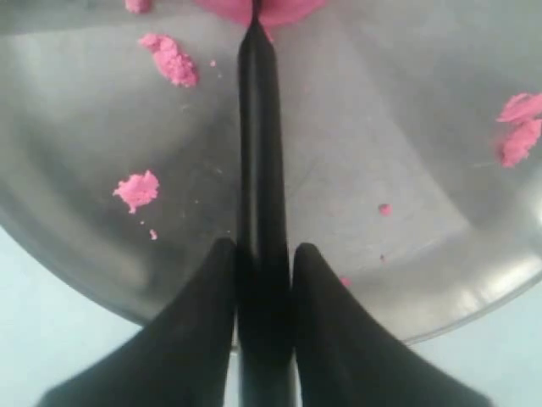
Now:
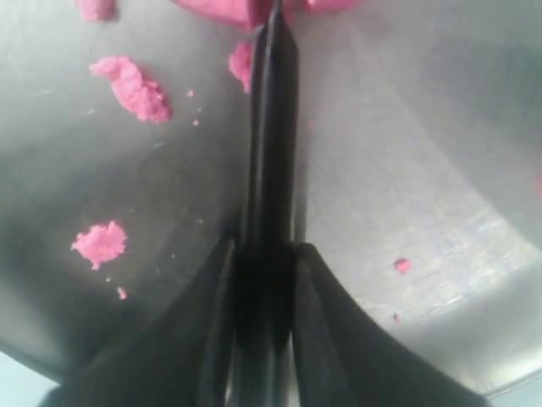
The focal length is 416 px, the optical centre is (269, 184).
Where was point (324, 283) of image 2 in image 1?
on the gripper
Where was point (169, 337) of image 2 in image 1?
on the gripper
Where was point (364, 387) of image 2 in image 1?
on the gripper
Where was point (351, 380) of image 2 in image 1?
on the gripper
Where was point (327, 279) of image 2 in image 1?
on the gripper
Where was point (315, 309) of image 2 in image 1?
on the gripper
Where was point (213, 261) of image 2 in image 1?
on the gripper
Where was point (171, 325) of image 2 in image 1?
on the gripper
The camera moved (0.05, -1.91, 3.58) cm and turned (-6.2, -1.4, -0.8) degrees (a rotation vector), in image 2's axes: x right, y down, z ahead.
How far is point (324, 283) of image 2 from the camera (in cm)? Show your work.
Match in image 1: it moves with the camera, so can't triangulate
Estimated depth ~ 10.3 cm
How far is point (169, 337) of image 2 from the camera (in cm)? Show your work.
Match in image 1: it moves with the camera, so can't triangulate
Estimated depth ~ 7.8 cm
